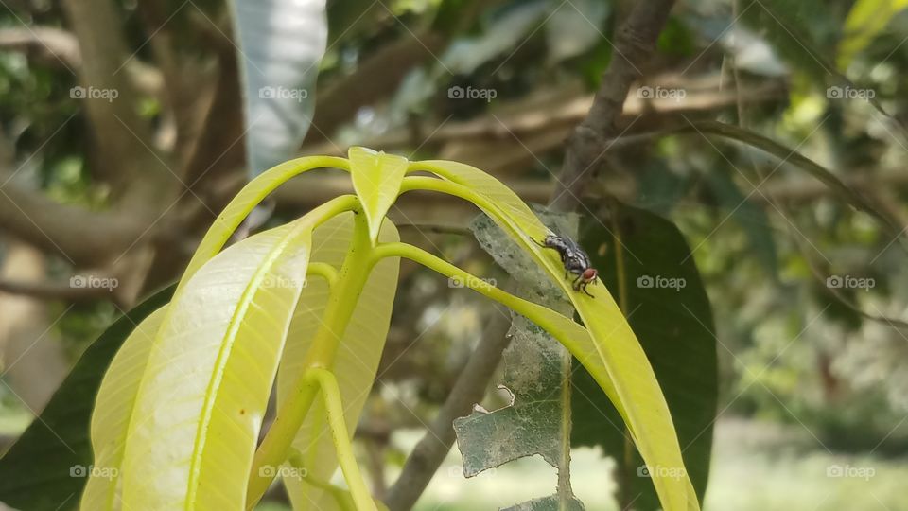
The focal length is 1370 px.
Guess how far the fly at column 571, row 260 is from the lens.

That's 17.0 cm.

